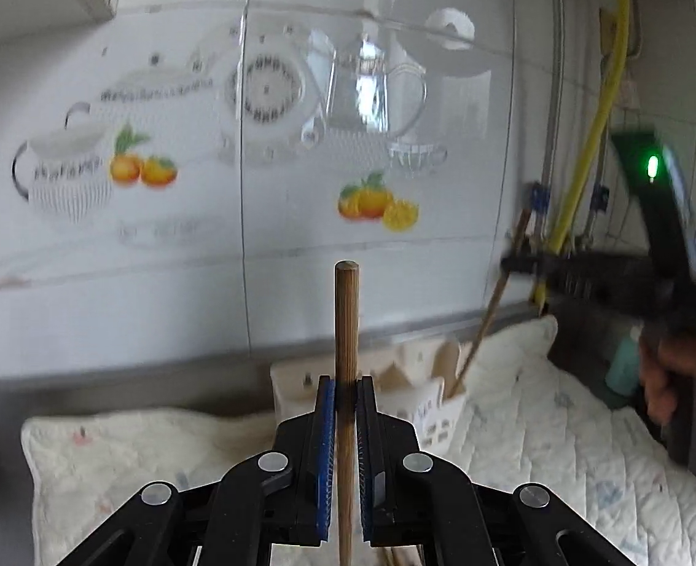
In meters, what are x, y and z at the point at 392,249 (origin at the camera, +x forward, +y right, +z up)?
(0.435, 0.052, 0.039)

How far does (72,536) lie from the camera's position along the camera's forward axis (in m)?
0.24

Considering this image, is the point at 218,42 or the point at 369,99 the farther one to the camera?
the point at 369,99

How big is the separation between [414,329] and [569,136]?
1.255 ft

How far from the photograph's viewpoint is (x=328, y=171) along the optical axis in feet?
1.21

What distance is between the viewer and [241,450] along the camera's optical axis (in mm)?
396

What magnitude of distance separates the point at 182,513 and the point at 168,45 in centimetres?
34.9

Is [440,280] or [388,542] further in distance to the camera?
[440,280]

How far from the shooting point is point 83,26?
0.22 meters

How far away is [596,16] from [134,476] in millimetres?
943

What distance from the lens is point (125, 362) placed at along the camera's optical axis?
1.168 ft

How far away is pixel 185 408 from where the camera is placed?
1.230ft

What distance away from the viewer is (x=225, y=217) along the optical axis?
34.7 cm

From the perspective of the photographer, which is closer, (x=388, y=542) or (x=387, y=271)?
(x=388, y=542)

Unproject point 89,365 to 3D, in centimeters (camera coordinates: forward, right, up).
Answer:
(33.9, -28.4, -8.9)

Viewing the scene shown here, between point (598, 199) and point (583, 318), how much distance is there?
252 millimetres

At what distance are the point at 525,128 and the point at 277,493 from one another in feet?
1.69

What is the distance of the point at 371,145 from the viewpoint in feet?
1.23

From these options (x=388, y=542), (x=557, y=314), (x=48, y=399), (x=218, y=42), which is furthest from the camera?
(x=557, y=314)

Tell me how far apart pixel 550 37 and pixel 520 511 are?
0.58 m

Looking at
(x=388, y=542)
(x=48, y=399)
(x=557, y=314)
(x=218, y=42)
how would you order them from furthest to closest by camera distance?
(x=557, y=314)
(x=48, y=399)
(x=218, y=42)
(x=388, y=542)

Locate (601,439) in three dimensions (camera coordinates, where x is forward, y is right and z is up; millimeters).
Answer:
(408, 355, -216)

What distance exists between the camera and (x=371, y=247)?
1.386ft
